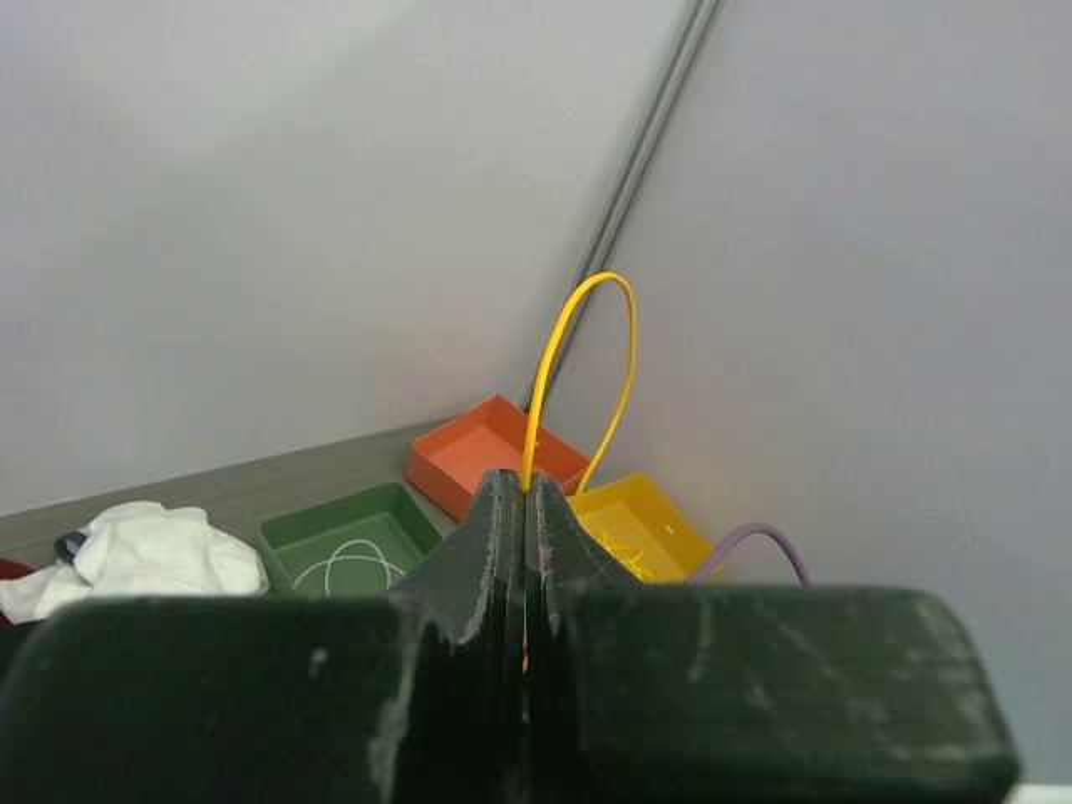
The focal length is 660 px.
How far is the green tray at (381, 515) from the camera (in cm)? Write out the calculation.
True span ~ 19.3 cm
Edge pixels: (268, 574), (429, 522)
Span in pixels = sqrt((429 - 268)**2 + (574 - 522)**2) = 169 px
Depth = focal length * true span / span in pixels = 660 * 19.3 / 169 = 75.4 cm
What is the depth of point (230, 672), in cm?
3.1
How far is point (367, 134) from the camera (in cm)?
65.1
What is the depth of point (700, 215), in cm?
85.6
